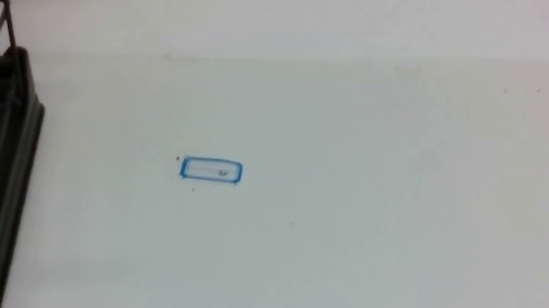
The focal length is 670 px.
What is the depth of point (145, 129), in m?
0.447
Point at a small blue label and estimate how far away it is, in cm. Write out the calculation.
Pixel: (211, 170)
Opposite edges: (180, 165), (242, 173)
Span in the image = sqrt((242 - 180)**2 + (173 - 165)**2) = 63 px
Real span ~ 3.9 cm
Depth = focal length * real span / span in the image = 670 * 3.9 / 63 = 41.5 cm
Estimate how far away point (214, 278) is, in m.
0.349
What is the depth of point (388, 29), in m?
0.523
